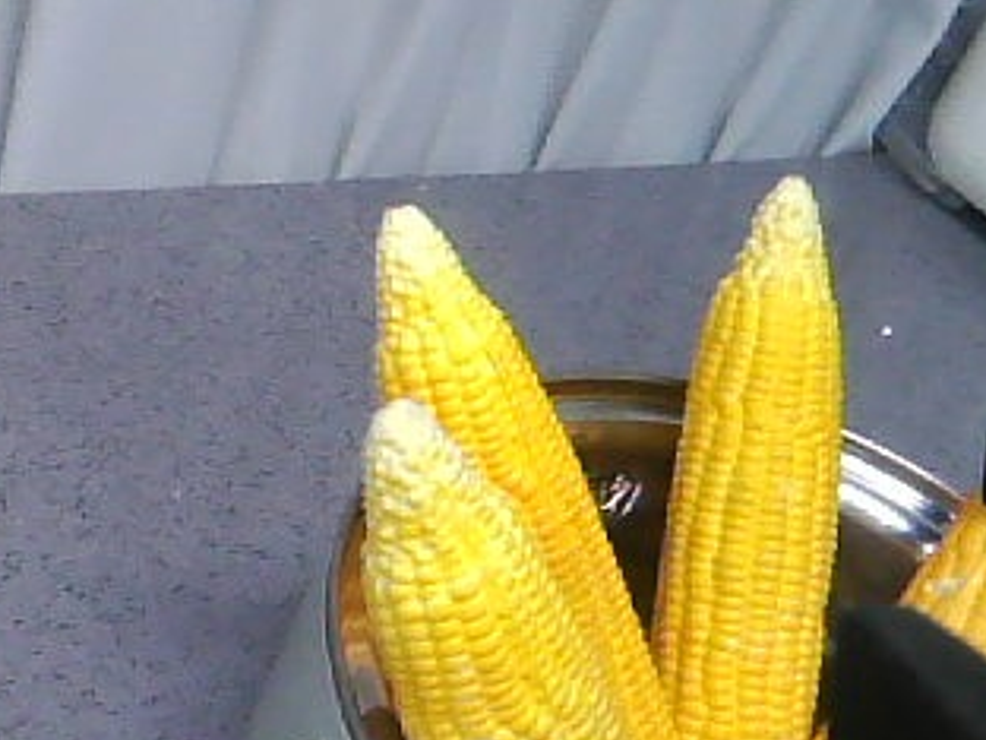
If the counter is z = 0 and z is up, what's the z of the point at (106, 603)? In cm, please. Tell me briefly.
The point at (106, 603) is 0.0 centimeters above the counter.
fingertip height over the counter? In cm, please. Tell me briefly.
The fingertips are 30.8 centimeters off the counter.
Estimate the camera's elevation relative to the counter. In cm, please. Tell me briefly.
The camera is 40.0 centimeters above the counter.
